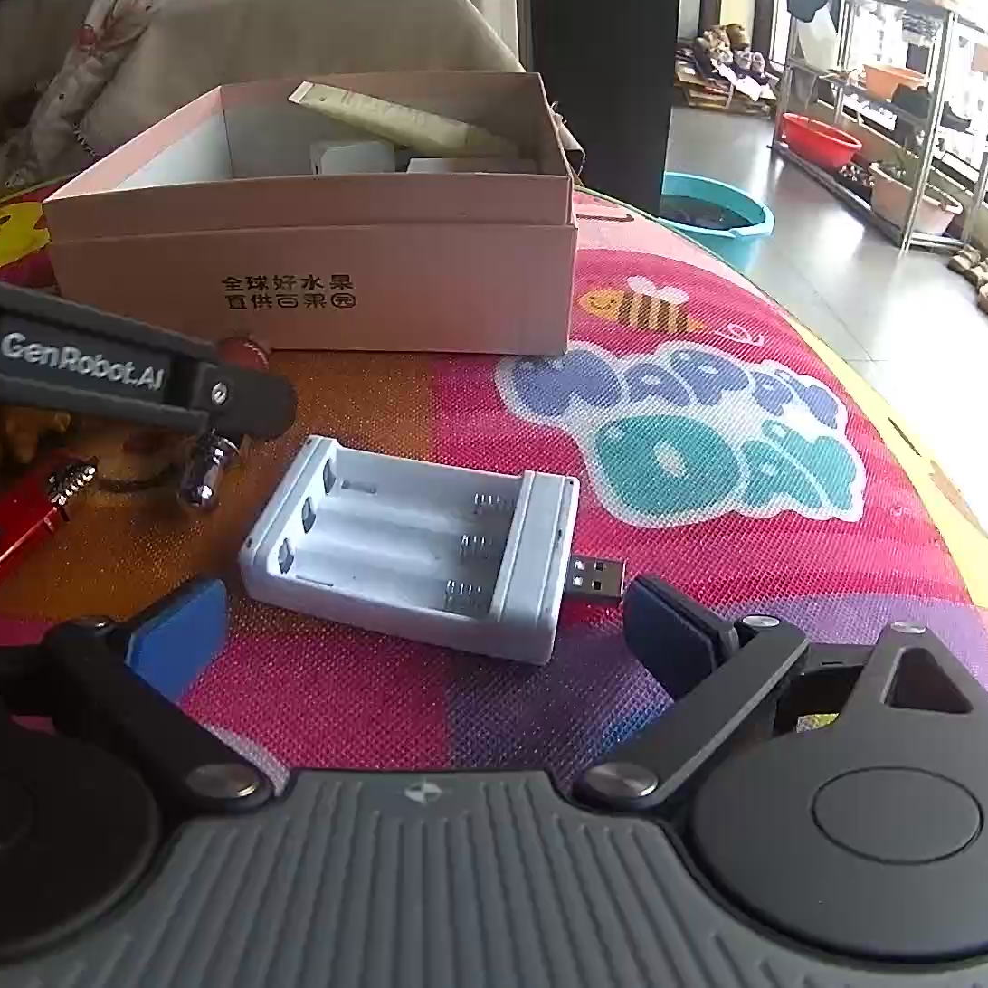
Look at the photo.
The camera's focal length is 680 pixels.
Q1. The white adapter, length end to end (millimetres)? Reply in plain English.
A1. I'd guess 75 mm.

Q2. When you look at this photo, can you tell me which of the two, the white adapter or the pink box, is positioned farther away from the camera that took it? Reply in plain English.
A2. Looks like the pink box.

